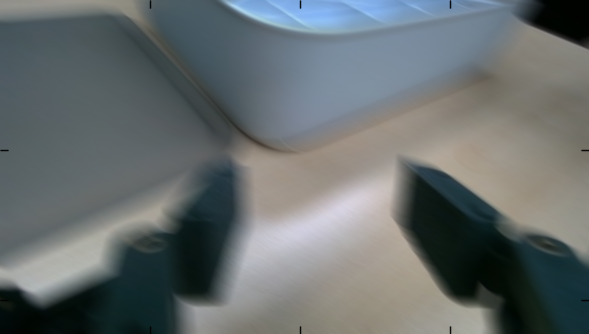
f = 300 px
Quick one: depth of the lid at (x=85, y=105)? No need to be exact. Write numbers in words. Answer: nineteen centimetres
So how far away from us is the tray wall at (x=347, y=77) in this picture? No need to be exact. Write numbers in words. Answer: seventeen centimetres
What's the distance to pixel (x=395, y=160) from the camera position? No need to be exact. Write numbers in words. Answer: twenty centimetres
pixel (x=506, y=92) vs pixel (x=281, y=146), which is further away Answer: pixel (x=506, y=92)
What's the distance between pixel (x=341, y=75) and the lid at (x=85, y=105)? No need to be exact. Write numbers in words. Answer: sixteen centimetres
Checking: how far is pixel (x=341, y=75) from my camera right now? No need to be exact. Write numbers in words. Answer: sixteen centimetres
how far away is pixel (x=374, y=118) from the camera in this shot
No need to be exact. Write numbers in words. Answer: twenty-three centimetres
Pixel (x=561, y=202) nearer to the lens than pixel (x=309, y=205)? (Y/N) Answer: N
